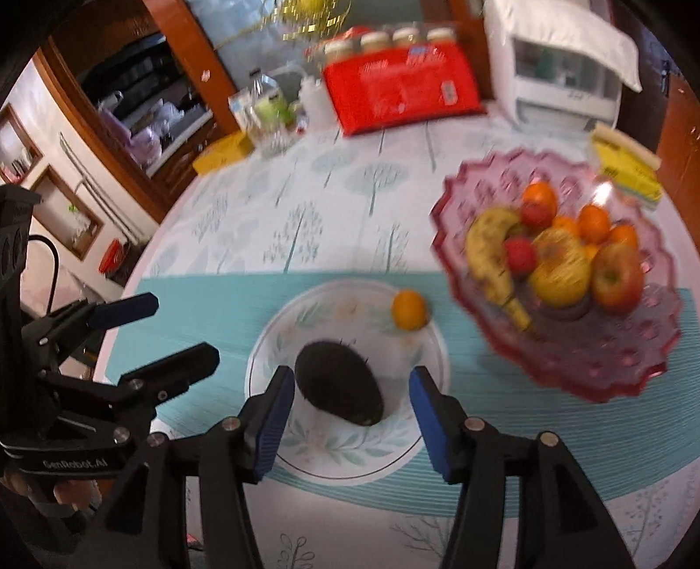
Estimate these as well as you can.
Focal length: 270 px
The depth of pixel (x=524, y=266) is nineteen centimetres.
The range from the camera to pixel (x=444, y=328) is twenty-three centimetres.
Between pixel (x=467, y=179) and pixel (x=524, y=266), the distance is eleven centimetres.
